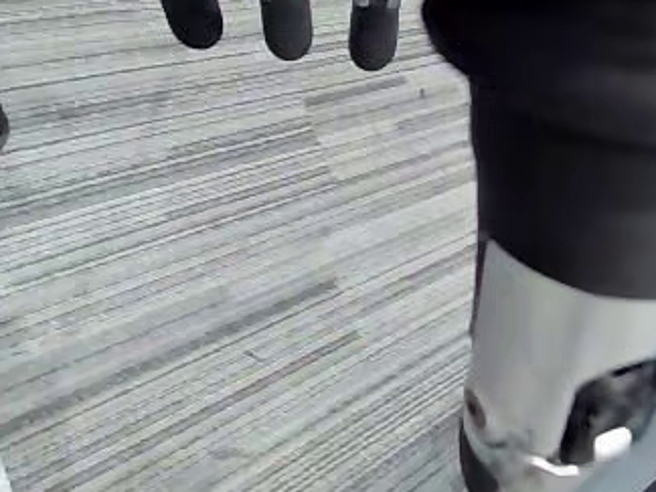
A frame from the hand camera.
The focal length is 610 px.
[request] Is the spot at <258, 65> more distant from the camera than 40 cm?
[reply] Yes.
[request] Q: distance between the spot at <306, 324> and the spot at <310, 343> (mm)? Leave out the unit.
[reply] 20
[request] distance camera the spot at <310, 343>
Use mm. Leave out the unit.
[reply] 690
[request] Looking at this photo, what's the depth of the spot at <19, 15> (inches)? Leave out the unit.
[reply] 23.4
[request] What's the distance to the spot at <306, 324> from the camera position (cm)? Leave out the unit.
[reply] 69.2
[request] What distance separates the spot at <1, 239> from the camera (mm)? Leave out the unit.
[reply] 562
